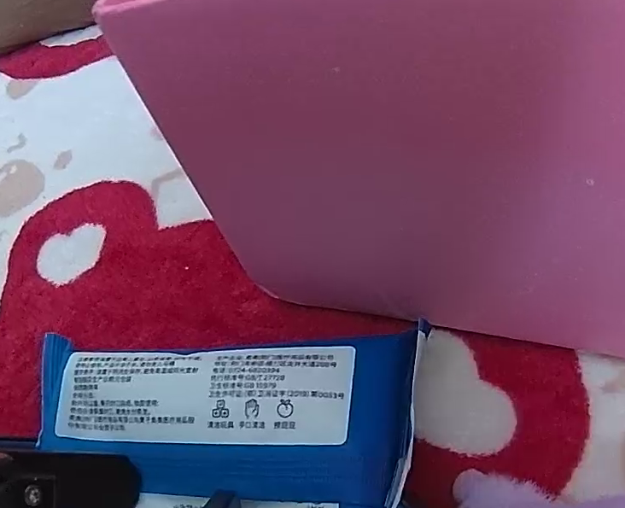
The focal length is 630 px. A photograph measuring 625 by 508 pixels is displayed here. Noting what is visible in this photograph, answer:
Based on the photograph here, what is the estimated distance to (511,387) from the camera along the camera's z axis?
164 millimetres

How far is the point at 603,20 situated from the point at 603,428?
10.8 centimetres

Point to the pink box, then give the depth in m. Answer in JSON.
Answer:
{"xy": [573, 148], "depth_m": 0.108}

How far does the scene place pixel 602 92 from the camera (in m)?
0.095

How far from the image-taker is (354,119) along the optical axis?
0.402 ft

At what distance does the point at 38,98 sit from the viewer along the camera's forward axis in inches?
13.77

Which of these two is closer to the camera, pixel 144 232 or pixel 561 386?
pixel 561 386

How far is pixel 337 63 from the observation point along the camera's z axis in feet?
0.368

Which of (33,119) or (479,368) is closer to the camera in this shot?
(479,368)

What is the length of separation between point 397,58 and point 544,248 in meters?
0.055

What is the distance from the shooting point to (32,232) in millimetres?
270

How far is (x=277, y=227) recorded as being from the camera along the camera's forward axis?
16.5 cm

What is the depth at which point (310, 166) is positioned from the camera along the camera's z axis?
0.140m

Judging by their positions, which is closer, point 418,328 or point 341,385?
point 341,385

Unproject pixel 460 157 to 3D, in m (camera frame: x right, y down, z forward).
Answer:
(0.029, -0.019, 0.121)

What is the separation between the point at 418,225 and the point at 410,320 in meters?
0.049

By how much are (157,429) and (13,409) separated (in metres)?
0.078

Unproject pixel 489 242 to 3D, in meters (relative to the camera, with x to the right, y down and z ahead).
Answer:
(0.040, -0.003, 0.139)
